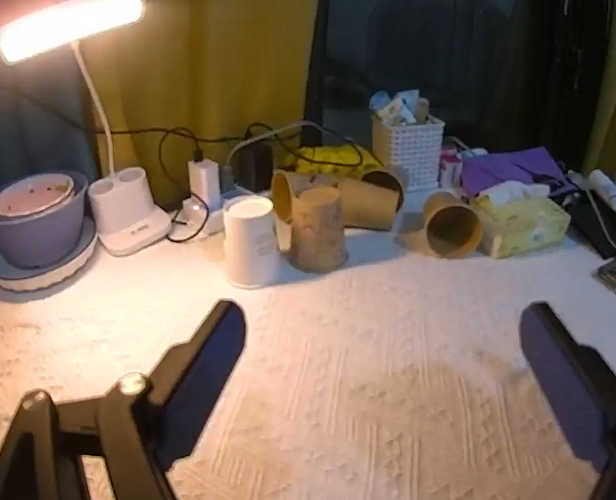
How much is the distance from the surface at (397, 156) to the surface at (169, 122) in centimeters? Round it. Tell me briefly.
Approximately 35 cm.
What distance separates the surface at (464, 345) from the surface at (553, 461) in centimeters? Round it. Tell me briefly.
Best guess: 14 cm.
Find the depth of the surface at (464, 345). In centimeters, please. Round it. Tell me briefly.
Roughly 33 cm.
Depth to the surface at (302, 249), please. In centimeters, please. Round it. Answer in a sentence.
I'd say 44 cm.
Depth check: is the surface at (471, 441) in front of the surface at (94, 288) from the camera's point of view? Answer yes or no.
Yes
How far apart are the surface at (471, 441) and the surface at (94, 288) in real space, point to point in centimeters? Round it. Tell me briefly.
Around 41 cm.
what depth is the surface at (397, 156) at
In centimeters, please. Round it. Answer in a sentence.
That's 58 cm.
